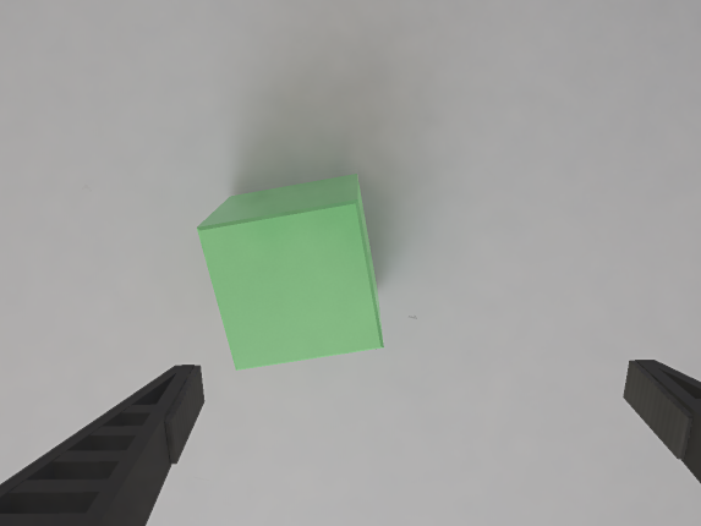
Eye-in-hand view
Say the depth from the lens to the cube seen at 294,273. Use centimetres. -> 16.6 cm
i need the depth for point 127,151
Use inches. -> 8.0 in
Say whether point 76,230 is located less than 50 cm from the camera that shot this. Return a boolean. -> True
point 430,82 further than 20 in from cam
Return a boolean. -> False
